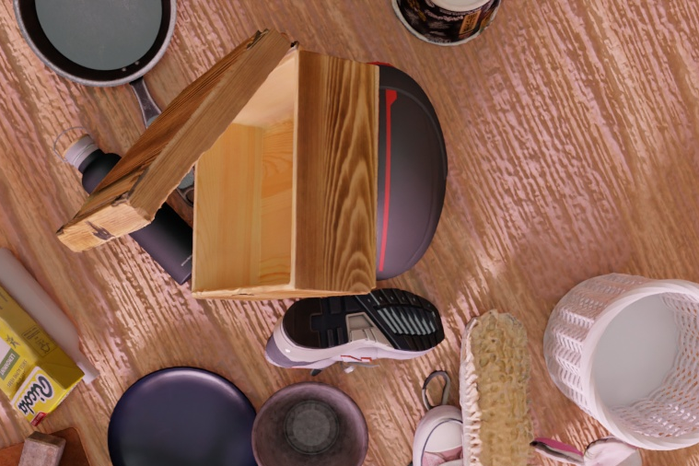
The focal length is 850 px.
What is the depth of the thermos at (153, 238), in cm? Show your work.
Opposite edges: (67, 147), (191, 273)
Physical size across the line of sight ≈ 21.7 cm
Apparent size = √((191 - 67)² + (273 - 147)²) = 177 px
Distance from the camera = focal length · physical size / apparent size = 850 · 21.7 / 177 = 104.2 cm
